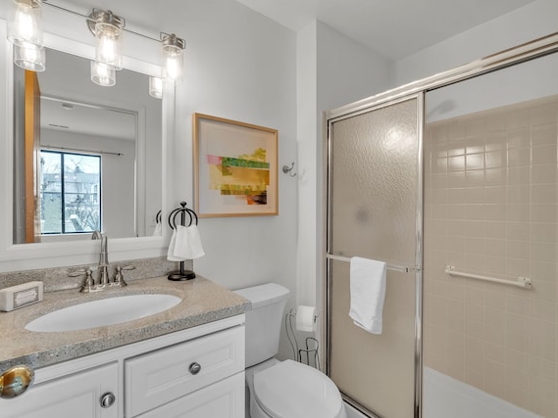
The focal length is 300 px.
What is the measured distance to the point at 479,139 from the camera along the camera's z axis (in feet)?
6.56

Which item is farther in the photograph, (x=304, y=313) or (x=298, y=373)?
(x=304, y=313)

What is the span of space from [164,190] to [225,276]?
58cm

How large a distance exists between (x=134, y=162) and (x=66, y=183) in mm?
297

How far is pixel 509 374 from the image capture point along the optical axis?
1.84 m

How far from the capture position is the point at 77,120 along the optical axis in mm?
1283

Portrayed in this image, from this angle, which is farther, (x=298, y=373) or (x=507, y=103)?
(x=507, y=103)

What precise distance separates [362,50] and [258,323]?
6.70 feet

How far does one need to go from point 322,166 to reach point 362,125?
360 millimetres

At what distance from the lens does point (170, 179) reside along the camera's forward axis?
149 cm

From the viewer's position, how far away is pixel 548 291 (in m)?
1.68

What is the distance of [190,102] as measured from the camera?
1560mm

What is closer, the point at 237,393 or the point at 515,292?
the point at 237,393

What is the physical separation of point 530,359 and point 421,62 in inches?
84.3

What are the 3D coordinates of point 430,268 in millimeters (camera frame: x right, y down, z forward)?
(1140, 453, 2235)

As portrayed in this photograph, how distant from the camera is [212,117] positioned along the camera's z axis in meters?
1.61

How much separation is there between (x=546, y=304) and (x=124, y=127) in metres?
2.46

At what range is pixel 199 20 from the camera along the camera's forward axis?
160cm

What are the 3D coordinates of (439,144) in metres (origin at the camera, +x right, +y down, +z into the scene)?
(1.19, -0.48, 2.19)

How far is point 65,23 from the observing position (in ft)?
4.03

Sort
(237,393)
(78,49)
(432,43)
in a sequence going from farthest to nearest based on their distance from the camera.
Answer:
(432,43), (78,49), (237,393)

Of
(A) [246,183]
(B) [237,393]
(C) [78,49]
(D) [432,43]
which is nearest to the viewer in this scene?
(B) [237,393]

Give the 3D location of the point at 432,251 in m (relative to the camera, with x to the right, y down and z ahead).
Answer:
(1.15, 0.32, 2.22)
